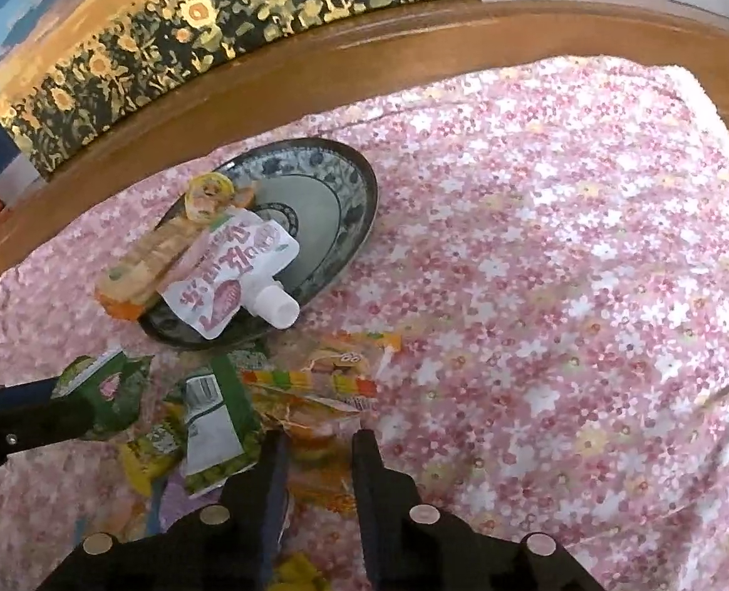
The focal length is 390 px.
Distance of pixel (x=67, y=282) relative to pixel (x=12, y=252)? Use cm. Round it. ~18cm
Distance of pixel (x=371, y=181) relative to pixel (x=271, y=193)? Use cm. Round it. ~8cm
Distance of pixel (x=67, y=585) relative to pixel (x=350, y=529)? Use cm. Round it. ~11cm
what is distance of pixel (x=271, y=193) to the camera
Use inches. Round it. ~10in
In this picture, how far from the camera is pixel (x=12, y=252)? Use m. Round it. ~0.35m
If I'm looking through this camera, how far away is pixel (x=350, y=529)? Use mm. ~127mm
